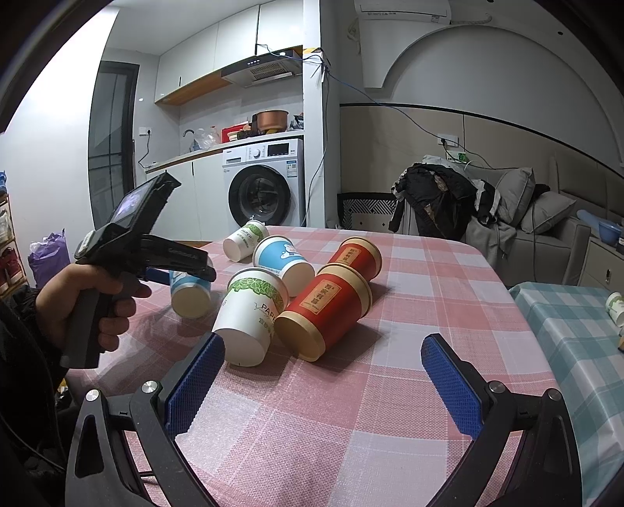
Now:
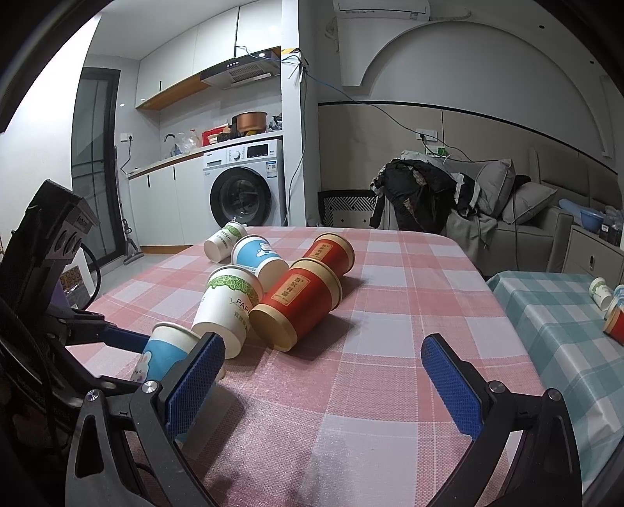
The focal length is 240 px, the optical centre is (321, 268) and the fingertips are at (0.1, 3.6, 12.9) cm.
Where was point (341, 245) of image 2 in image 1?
[369, 250]
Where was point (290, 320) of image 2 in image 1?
[319, 329]
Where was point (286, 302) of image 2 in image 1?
[316, 310]
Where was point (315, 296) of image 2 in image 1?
[345, 305]
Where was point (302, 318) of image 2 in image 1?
[332, 327]
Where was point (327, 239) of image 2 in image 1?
[355, 243]
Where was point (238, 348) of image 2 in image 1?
[261, 355]
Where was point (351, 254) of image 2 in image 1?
[379, 260]
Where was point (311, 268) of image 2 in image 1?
[342, 274]
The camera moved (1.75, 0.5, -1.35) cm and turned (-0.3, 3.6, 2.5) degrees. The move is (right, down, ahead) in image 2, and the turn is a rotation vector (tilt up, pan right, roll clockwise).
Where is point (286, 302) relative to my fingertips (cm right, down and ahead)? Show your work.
Match in image 1: (316, 310)
Lens distortion: small
Without the rotation = (316, 310) rotated by (0.3, -3.6, -2.5) degrees = (303, 309)
Parallax in x = 303 - 286 = 17 px
Pixels from centre = 303 - 321 = -18 px
Depth = (focal length · move right - pixels from centre · move ahead) / parallax = (240 · 1.75 - (-18) · (-1.35)) / 17 = (420 - 24.3) / 17 = 395.7 / 17 = 23.3 cm
Right of the camera = (x - centre x) · depth / focal length = (286 - 321) · 23.3 / 240 = -3.4 cm
Down from the camera = (y - centre y) · depth / focal length = (302 - 268) · 23.3 / 240 = 3.3 cm
Offset = (right, down, depth) - fingertips = (-3.4, 3.3, 23.3) - (0.1, 3.6, 12.9) = (-3.5, -0.3, 10.4) cm
Between the fingers? no
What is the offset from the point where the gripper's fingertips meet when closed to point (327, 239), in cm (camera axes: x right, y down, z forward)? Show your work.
Match in image 1: (355, 243)
Lens distortion: small
Without the rotation = (355, 243) rotated by (0.3, -3.6, -2.5) degrees = (339, 241)
Parallax in x = 339 - 327 = 12 px
Pixels from centre = 339 - 321 = 18 px
Depth = (focal length · move right - pixels from centre · move ahead) / parallax = (240 · 1.75 - 18 · (-1.35)) / 12 = (420 - (-24.3)) / 12 = 444.3 / 12 = 37.0 cm
Right of the camera = (x - centre x) · depth / focal length = (327 - 321) · 37.0 / 240 = 0.9 cm
Down from the camera = (y - centre y) · depth / focal length = (239 - 268) · 37.0 / 240 = -4.5 cm
Offset = (right, down, depth) - fingertips = (0.9, -4.5, 37.0) - (0.1, 3.6, 12.9) = (0.8, -8.1, 24.1) cm
Between the fingers? no
